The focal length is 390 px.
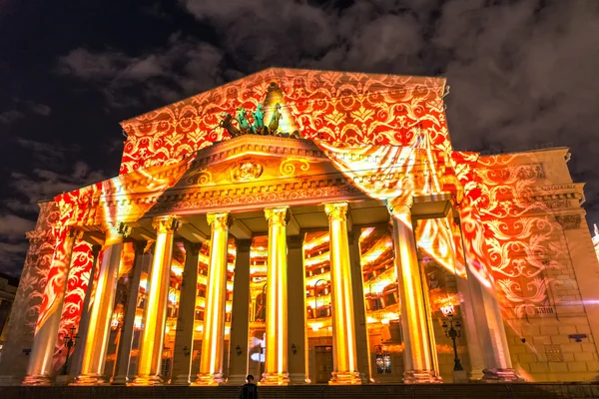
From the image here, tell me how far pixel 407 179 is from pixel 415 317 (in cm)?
653

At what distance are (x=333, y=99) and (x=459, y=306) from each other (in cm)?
1423

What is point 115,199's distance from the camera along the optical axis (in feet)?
72.3

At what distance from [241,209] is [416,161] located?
30.2 ft

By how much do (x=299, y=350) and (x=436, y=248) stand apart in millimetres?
9186

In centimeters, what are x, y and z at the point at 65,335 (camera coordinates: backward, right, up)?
(-2339, -1404, -817)

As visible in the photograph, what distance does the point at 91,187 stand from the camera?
22.4 m

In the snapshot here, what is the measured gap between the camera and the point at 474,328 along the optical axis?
18609mm

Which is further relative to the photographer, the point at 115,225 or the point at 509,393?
the point at 115,225

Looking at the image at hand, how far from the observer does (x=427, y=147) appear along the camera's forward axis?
2236 centimetres

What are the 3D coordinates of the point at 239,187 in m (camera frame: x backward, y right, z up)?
(-20.72, -3.21, 0.66)

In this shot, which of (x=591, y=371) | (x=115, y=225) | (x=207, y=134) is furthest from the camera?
(x=207, y=134)

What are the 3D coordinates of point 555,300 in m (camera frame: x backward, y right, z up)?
(-19.47, 12.78, -5.06)

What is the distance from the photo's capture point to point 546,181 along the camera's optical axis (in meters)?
21.7

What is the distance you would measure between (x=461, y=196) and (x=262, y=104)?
46.0 feet

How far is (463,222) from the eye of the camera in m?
18.2

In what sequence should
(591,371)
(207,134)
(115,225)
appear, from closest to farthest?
(591,371), (115,225), (207,134)

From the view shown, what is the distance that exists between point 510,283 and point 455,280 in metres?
2.80

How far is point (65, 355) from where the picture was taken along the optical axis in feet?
75.6

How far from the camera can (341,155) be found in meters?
19.9

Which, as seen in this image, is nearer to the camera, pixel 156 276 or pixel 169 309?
pixel 156 276

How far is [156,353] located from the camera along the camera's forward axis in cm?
1870

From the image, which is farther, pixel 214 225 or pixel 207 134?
pixel 207 134
